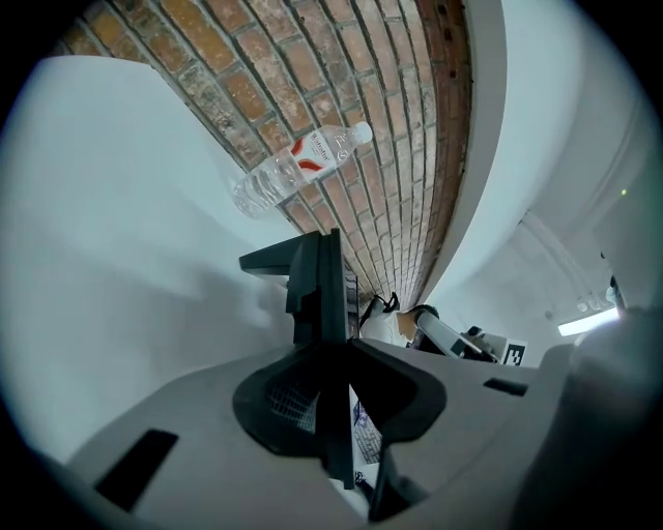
the spot at 367,185 observed depth ... 44.2 cm.
d_depth(the spot at 452,316, the spot at 305,201) ... 215.4 cm.
the spot at 223,294 vs the spot at 201,358 nearer ... The spot at 201,358.
camera range to the spot at 208,251 ... 13.1 cm.
camera range to the spot at 308,154 ... 18.3 cm.
Euclidean the spot at 308,154–the spot at 452,316 ... 357.1 cm.
